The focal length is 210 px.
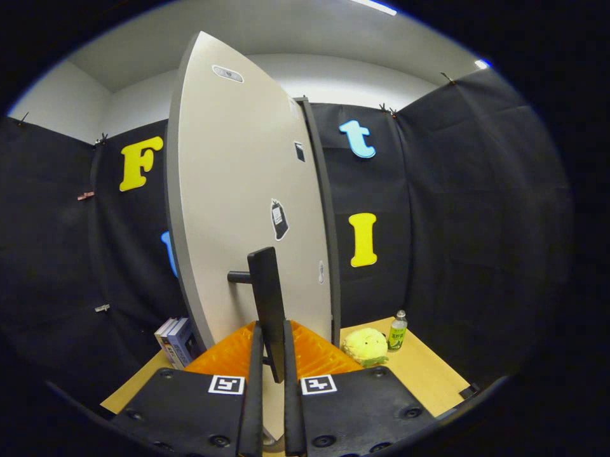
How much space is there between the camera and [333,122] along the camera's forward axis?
0.992m

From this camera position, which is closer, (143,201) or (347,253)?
(143,201)

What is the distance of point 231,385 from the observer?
5.5 cm

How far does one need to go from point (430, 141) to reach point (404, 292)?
97.3 centimetres

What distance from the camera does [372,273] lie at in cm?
105.4

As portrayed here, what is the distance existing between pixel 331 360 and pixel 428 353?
80.6cm

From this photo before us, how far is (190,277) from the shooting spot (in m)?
0.119

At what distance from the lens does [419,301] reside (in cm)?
102.3

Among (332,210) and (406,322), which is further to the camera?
(406,322)

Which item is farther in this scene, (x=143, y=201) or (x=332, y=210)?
(x=143, y=201)

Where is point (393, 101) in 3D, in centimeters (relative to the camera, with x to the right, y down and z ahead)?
(64.6, -100.0, 108.1)

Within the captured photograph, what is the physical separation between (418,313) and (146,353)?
1.612 metres

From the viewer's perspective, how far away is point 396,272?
1.080m

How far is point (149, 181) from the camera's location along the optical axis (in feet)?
2.415

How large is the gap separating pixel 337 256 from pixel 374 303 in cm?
81.6

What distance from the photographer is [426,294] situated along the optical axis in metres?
0.981

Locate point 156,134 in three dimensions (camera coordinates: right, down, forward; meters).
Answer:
(-0.700, -0.552, 0.730)

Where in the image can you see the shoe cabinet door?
(246, 209)
